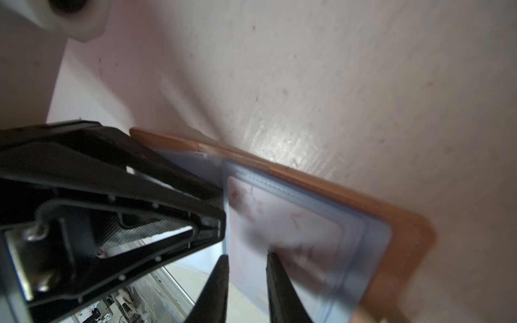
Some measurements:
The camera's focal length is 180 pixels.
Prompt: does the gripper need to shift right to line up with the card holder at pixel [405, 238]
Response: yes

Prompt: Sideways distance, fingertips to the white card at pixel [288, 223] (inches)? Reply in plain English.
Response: To line the gripper up with the white card at pixel [288, 223], it needs to move 0.7 in to the right.

